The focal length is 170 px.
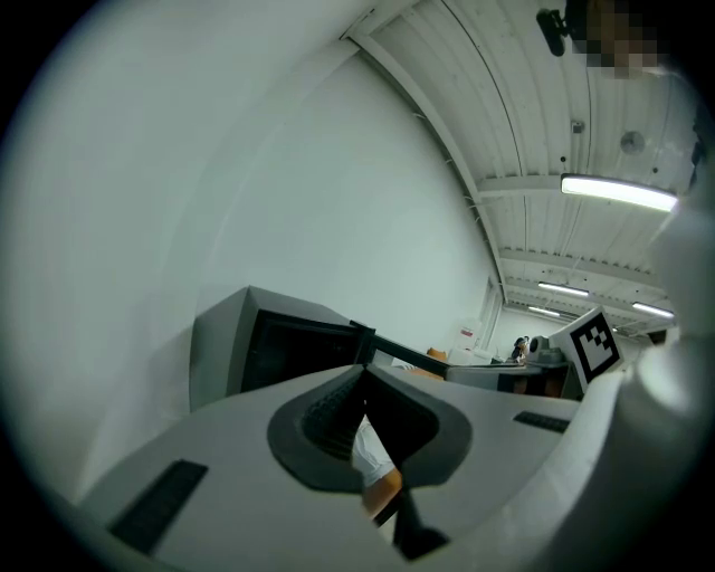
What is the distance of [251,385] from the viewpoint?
36.5 cm

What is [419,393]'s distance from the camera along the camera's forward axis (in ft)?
0.220

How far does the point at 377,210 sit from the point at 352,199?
0.609 ft

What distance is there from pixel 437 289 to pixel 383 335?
0.788m

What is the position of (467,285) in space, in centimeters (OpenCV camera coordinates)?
(156.4, 5.0, 217.1)

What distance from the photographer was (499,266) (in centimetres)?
294.1

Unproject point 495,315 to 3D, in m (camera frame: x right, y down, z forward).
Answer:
(4.202, 1.032, 4.289)

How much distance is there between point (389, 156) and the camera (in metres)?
0.962

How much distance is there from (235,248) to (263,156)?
0.400 metres

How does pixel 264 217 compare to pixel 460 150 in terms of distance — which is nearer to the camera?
pixel 264 217

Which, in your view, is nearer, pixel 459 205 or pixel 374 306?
pixel 374 306

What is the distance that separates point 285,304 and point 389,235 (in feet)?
2.592

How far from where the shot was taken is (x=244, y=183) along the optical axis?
1.765 ft

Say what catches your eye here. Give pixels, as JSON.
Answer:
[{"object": "fridge", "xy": [279, 345]}]

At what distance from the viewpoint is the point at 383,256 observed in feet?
3.519

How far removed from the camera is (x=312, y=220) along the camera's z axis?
753 mm

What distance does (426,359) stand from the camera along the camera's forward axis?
45.4 cm

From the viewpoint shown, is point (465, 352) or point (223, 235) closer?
point (223, 235)
